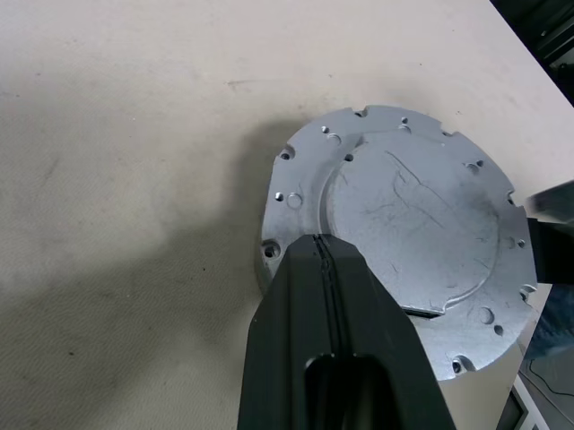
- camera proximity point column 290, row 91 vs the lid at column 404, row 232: The lid at column 404, row 232.
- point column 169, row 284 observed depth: 11 cm.
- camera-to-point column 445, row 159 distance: 13 cm.
